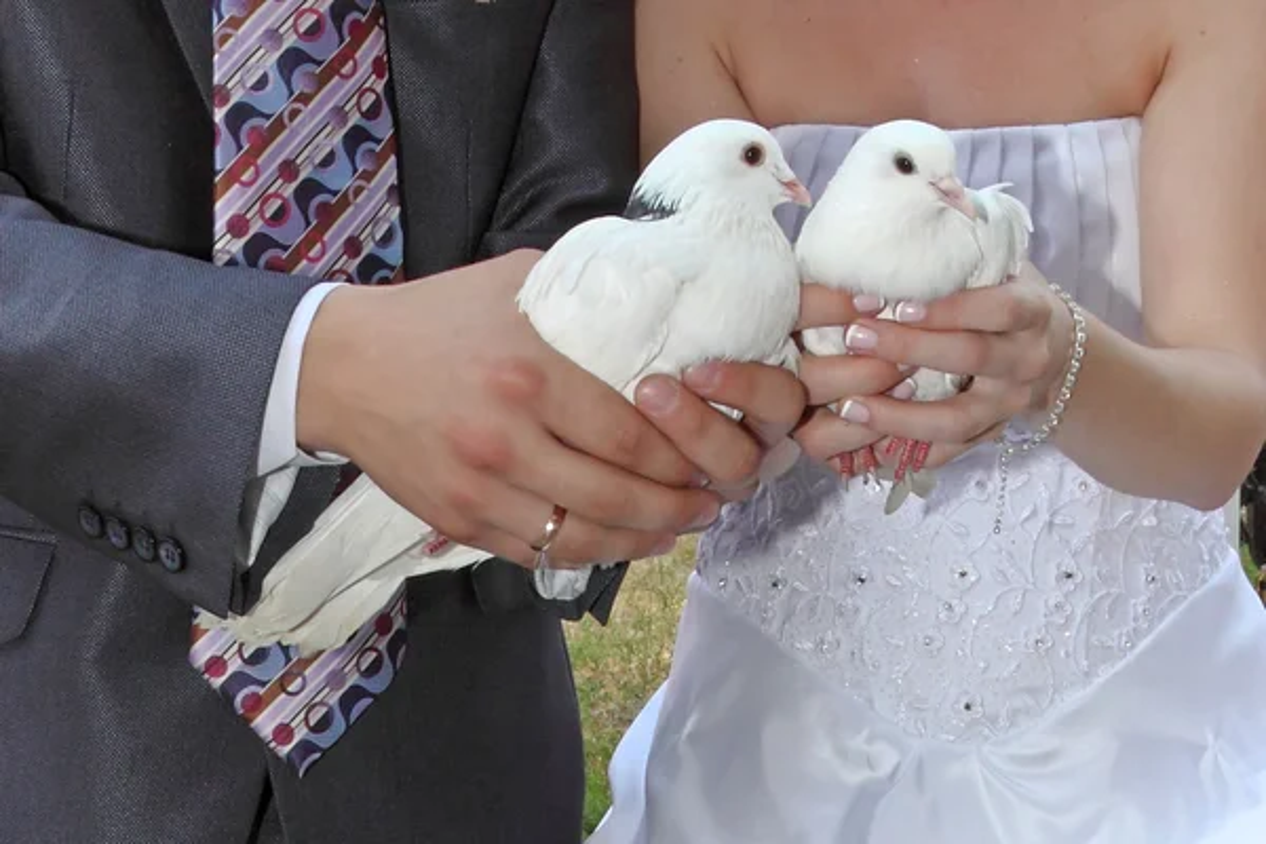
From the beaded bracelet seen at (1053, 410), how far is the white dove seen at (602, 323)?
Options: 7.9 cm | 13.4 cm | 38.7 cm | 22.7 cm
22.7 cm

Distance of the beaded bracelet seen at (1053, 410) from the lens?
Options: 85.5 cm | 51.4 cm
85.5 cm

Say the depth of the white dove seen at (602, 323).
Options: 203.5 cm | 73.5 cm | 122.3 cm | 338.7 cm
73.5 cm

